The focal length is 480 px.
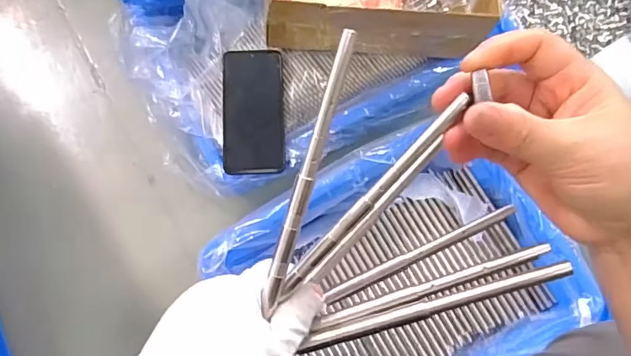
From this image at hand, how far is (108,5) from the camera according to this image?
76.1 cm

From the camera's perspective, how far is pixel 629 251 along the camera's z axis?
0.762 feet

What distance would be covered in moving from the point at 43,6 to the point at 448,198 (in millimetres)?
709

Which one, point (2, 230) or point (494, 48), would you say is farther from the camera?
point (2, 230)

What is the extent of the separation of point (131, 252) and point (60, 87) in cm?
29.6

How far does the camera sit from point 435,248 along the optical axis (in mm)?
284

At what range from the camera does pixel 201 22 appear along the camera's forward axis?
0.644 m

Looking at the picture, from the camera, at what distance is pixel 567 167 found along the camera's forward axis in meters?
0.219

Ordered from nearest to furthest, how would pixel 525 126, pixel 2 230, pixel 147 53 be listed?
pixel 525 126 < pixel 147 53 < pixel 2 230

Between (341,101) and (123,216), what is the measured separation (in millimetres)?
372

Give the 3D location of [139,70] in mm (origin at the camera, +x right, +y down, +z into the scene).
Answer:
(-231, -141, 624)

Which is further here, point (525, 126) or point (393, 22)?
point (393, 22)

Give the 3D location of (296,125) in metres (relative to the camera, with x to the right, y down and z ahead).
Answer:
(-0.025, -0.070, 0.630)

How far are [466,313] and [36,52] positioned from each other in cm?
77.0

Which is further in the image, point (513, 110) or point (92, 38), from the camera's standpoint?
point (92, 38)

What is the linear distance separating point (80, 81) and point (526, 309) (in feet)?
2.440

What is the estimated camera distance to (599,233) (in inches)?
9.32

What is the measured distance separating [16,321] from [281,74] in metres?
0.515

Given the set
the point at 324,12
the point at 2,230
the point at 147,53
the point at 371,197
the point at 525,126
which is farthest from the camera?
the point at 2,230

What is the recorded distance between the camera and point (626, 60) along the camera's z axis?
737mm

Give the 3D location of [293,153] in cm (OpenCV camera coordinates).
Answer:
(-2.8, -3.2, 60.7)

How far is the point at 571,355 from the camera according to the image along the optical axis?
345mm

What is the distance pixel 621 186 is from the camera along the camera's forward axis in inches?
8.42
